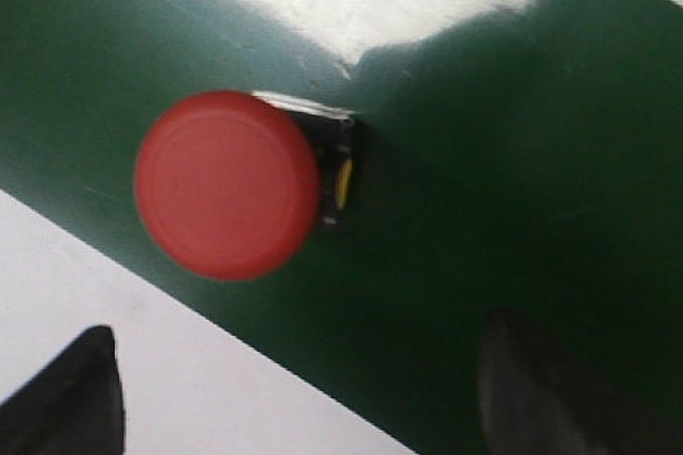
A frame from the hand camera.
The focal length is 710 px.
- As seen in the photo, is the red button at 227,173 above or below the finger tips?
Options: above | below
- above
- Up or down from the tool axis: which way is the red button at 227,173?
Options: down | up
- up
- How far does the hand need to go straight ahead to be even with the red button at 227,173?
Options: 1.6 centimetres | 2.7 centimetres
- 2.7 centimetres
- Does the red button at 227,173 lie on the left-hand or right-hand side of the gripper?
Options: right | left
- left
